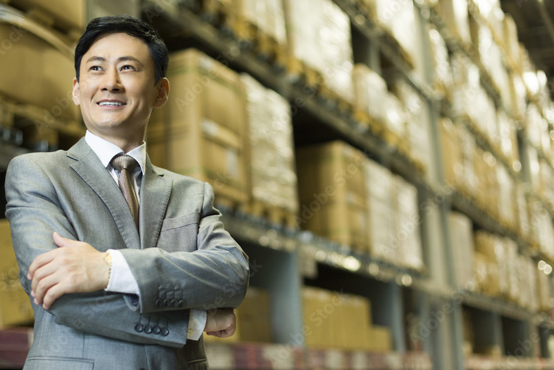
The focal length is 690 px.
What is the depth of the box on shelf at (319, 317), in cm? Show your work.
Edge pixels: (320, 289), (322, 348)
True size ≈ 34.9 cm
Size in pixels = √((322 − 320)² + (348 − 289)²) = 59 px
Depth = focal length × true size ÷ size in pixels = 690 × 34.9 ÷ 59 = 408.2 cm
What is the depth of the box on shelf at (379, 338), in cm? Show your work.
Edge pixels: (381, 325), (381, 352)
True size ≈ 18.8 cm
Size in pixels = 352 − 325 = 27 px
Depth = focal length × true size ÷ size in pixels = 690 × 18.8 ÷ 27 = 480.4 cm
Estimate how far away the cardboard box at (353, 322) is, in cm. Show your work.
Edge pixels: (355, 295), (355, 349)
True size ≈ 35.9 cm
Size in pixels = 349 − 295 = 54 px
Depth = focal length × true size ÷ size in pixels = 690 × 35.9 ÷ 54 = 458.7 cm
